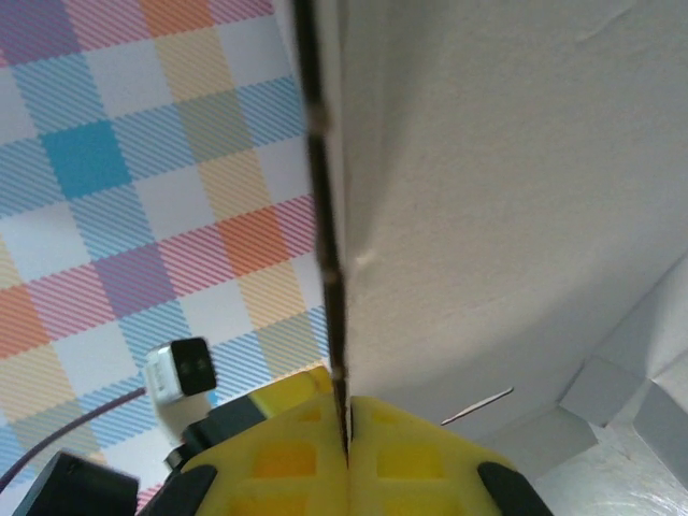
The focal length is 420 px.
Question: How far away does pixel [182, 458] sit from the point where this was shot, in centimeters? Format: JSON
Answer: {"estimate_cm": 25.9}

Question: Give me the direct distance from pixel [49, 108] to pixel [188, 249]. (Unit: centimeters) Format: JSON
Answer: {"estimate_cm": 25.1}

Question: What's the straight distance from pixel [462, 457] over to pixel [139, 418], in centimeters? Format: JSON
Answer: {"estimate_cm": 66.7}

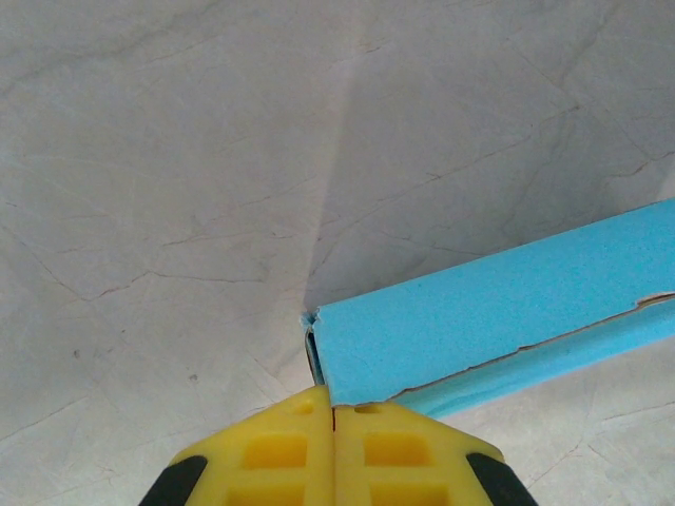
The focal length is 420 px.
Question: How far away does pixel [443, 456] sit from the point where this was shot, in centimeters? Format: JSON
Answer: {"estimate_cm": 6.3}

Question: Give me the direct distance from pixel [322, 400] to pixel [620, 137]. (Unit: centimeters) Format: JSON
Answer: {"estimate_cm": 26.0}

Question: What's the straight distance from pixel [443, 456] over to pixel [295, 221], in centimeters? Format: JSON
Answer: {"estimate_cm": 17.4}

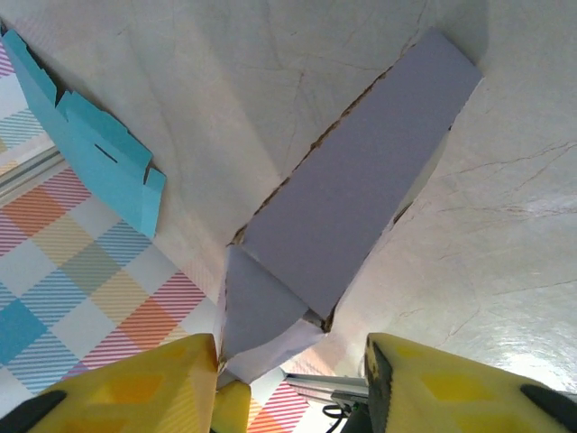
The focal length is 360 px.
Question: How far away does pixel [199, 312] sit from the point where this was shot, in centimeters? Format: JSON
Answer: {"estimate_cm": 79.8}

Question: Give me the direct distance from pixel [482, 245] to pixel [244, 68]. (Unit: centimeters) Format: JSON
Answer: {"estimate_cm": 19.0}

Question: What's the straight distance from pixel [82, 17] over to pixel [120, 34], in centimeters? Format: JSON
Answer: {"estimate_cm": 6.0}

